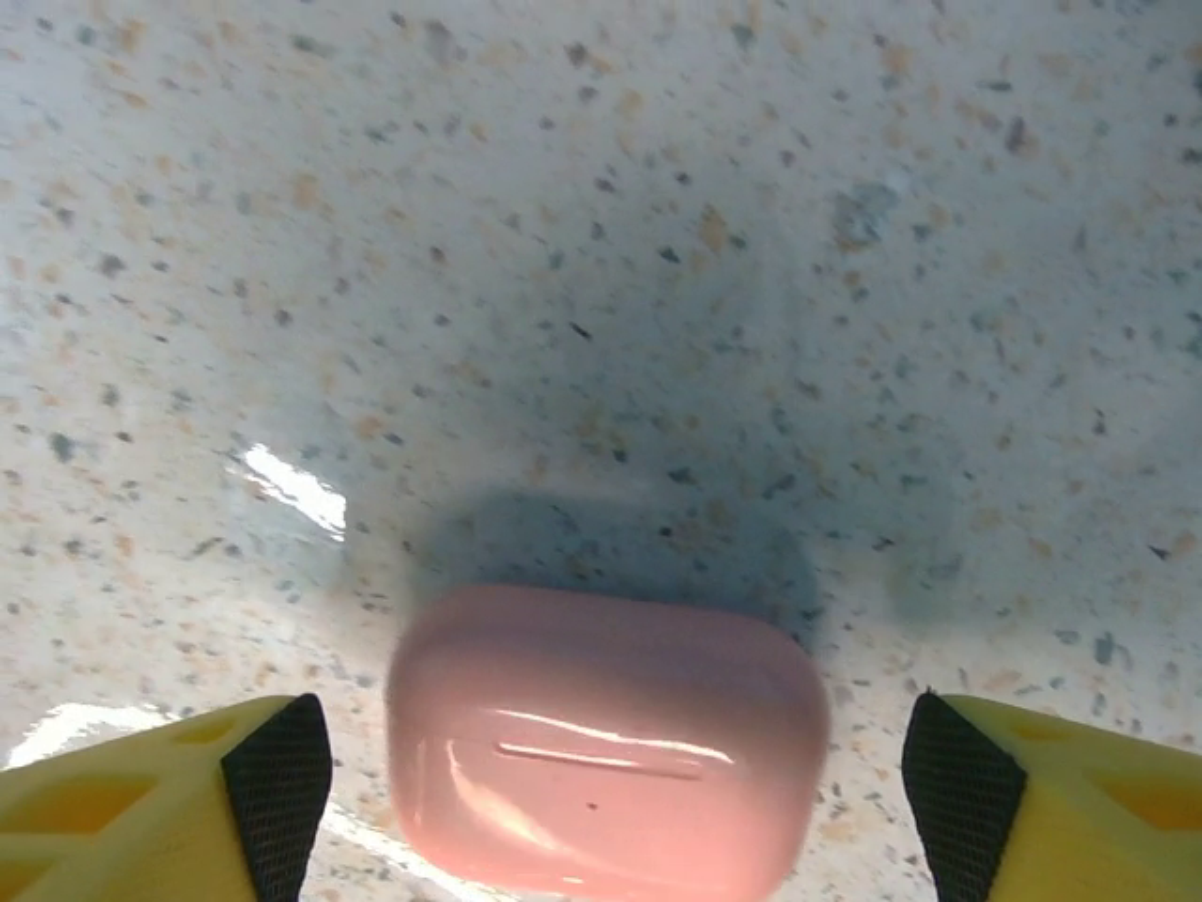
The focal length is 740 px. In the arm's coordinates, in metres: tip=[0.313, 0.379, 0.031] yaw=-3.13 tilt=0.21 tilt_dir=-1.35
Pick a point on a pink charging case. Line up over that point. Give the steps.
Pink charging case: pixel (605, 743)
Where the gripper would land: (614, 730)
Gap right in the image ~ -0.001 m
Gap up in the image ~ -0.002 m
Image right, in the arm's axes = (cos(yaw), sin(yaw)) = (cos(-3.13), sin(-3.13)) = (-1.000, -0.012)
Image up, in the arm's axes = (-sin(yaw), cos(yaw)) = (0.012, -1.000)
Move = gap right * image right + gap up * image up = -0.001 * (-1.000, -0.012) + (-0.002) * (0.012, -1.000) = (0.001, 0.002) m
New position = tip + move = (0.313, 0.379) + (0.001, 0.002) = (0.314, 0.381) m
Length of the move = sqrt(0.001**2 + 0.002**2) = 0.002 m
Already lined up (within 0.02 m)? 0.002 < 0.02, so yes
